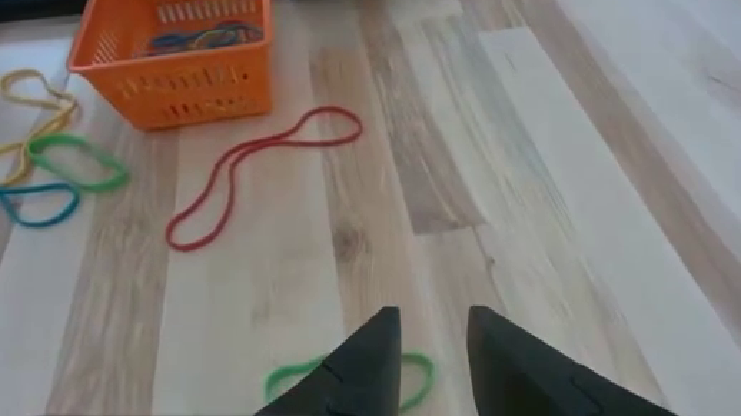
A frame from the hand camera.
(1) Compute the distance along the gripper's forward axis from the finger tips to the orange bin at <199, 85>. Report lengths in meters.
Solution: 0.194 meters.
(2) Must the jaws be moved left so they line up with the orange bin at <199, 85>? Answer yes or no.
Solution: Yes.
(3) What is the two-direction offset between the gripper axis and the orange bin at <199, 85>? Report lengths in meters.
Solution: Left by 0.125 meters; up by 0.048 meters.
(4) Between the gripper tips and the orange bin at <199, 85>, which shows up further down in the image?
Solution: The gripper tips.
